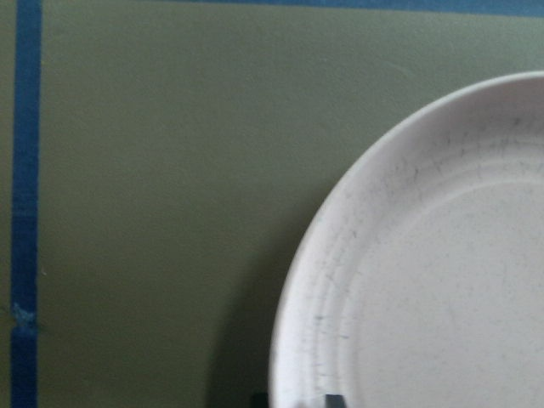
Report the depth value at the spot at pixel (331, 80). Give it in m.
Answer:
Maybe 0.172m.
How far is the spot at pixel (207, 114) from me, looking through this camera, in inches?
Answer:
6.5in, roughly.
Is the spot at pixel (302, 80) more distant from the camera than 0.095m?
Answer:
Yes
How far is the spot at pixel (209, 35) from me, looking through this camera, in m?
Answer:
Depth: 0.167m.
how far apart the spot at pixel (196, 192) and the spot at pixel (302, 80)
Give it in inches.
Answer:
It's about 2.6in.
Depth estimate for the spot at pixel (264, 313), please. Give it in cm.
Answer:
Looks like 16.5cm.
